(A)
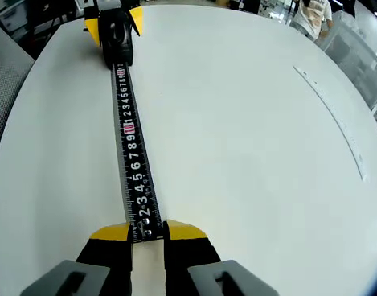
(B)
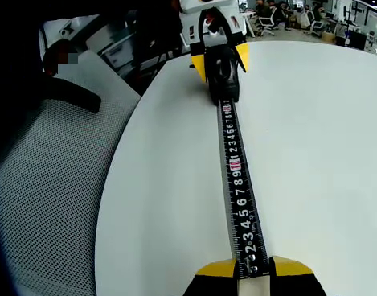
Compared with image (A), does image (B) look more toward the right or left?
left
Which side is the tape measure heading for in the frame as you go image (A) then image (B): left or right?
right
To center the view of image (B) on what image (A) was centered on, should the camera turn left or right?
right
